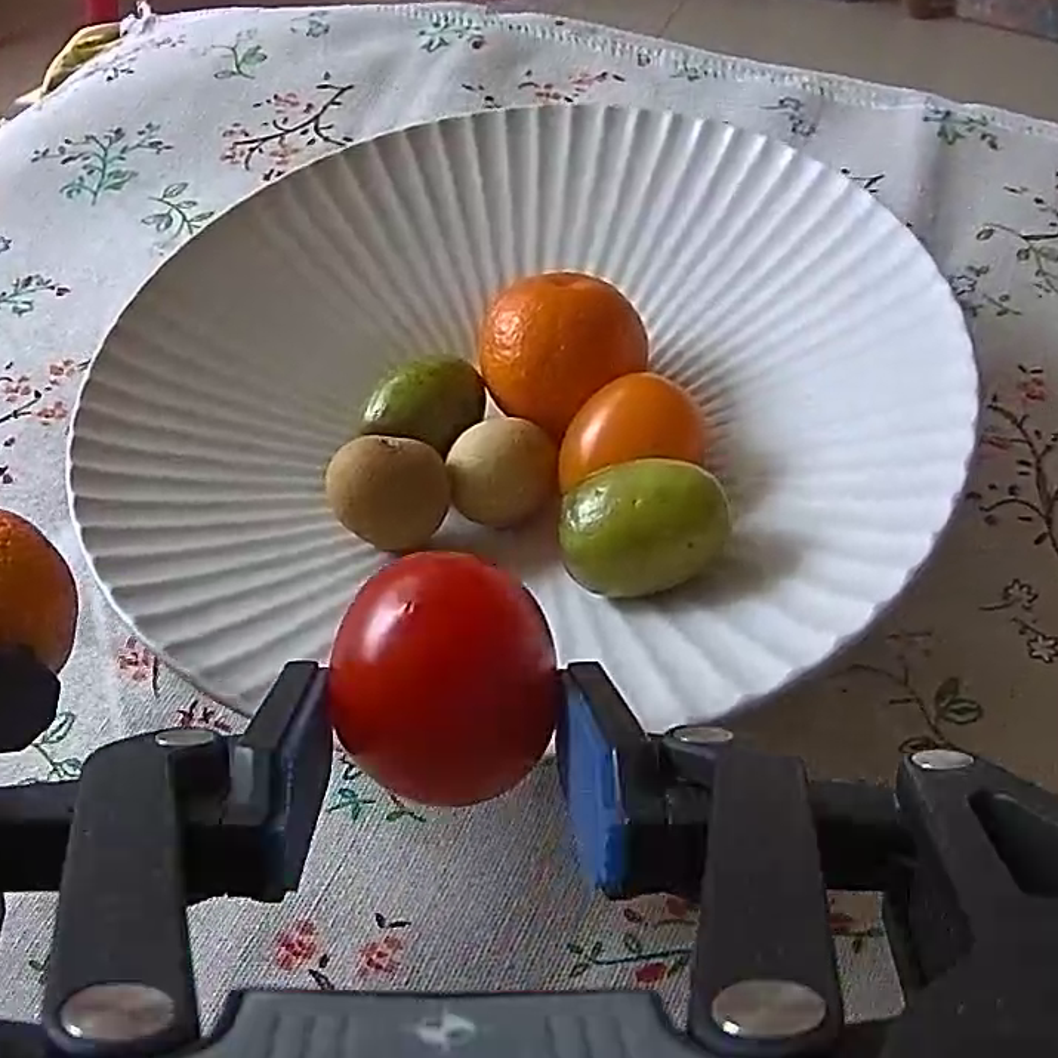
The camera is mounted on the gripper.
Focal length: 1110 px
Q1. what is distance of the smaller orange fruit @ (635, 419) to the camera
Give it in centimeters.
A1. Roughly 23.4 centimeters.

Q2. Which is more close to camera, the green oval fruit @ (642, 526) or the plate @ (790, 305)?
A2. The green oval fruit.

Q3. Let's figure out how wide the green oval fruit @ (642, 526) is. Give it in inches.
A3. Roughly 1.3 inches.

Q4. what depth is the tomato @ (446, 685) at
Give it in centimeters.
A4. Roughly 13.0 centimeters.

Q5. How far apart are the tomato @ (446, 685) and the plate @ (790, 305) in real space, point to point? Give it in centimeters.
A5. Roughly 17.2 centimeters.

